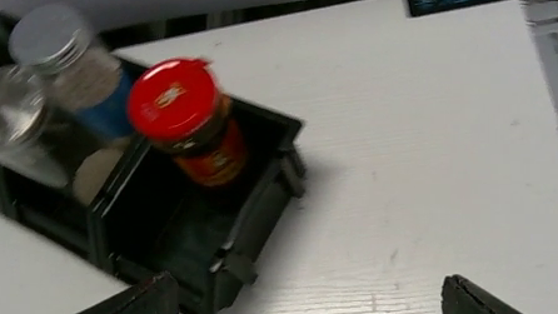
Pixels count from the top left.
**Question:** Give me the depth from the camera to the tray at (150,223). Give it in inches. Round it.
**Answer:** 18 in.

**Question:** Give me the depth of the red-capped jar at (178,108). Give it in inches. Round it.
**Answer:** 13 in.

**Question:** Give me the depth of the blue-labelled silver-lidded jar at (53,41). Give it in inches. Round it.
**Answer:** 14 in.

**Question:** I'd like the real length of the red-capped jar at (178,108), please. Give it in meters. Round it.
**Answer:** That's around 0.11 m.

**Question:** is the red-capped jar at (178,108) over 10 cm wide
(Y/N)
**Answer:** N

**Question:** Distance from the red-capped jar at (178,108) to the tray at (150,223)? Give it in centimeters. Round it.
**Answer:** The distance is about 14 cm.

